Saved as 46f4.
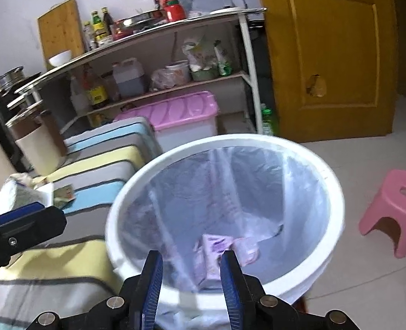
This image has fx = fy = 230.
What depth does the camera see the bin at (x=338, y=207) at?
about 17.8 cm
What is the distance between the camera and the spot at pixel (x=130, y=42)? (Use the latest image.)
about 93.9 cm
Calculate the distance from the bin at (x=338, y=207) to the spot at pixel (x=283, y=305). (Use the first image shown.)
about 14.3 cm
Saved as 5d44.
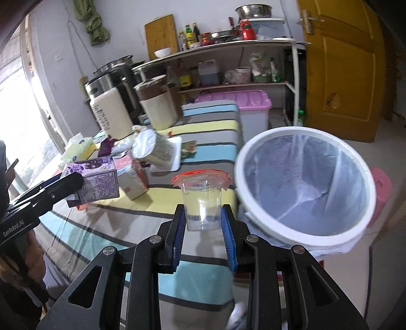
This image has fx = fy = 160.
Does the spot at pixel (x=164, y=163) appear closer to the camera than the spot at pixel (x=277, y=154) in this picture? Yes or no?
yes
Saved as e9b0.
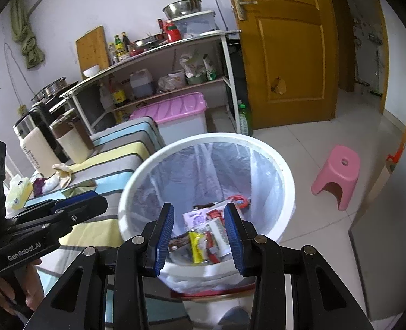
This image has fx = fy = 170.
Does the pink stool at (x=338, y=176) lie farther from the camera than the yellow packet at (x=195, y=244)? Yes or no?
yes
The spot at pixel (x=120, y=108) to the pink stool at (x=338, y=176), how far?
about 150.3 cm
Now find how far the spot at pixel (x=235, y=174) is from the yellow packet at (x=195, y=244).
about 16.3 cm
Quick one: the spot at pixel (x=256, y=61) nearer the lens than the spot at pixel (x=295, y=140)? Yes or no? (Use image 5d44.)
no
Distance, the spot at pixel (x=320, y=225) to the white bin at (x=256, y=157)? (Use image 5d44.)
about 19.6 cm
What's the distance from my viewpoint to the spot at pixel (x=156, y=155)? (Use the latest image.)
about 29.1 cm
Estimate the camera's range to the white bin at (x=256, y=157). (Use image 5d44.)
about 27.8 cm
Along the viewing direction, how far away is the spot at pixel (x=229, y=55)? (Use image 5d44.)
about 102.7 cm
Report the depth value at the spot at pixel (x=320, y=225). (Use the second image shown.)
about 23.3 cm
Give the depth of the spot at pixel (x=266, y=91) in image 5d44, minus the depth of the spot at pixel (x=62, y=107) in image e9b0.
27.5 cm
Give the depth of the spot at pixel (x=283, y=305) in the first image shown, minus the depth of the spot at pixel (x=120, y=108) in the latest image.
-112.6 cm
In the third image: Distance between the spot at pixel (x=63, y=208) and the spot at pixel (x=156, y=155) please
about 20.0 cm
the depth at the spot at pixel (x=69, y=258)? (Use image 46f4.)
about 19.9 cm
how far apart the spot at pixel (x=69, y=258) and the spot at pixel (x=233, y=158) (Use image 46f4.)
about 24.9 cm
